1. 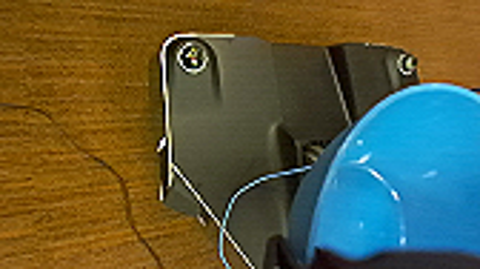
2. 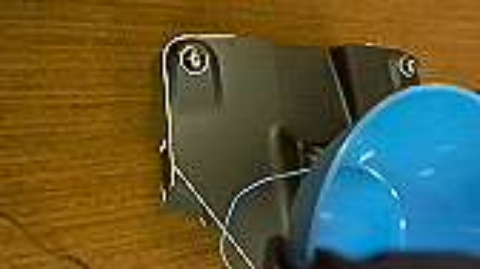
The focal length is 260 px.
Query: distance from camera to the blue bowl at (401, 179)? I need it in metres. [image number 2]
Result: approx. 0.177 metres
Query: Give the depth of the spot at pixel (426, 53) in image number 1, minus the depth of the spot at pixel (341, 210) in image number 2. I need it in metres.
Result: 0.842 metres
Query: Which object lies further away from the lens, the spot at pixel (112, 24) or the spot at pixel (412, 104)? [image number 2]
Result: the spot at pixel (112, 24)
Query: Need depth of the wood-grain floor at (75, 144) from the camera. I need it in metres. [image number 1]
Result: approx. 0.671 metres
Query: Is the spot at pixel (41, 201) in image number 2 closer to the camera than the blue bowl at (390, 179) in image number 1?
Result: no
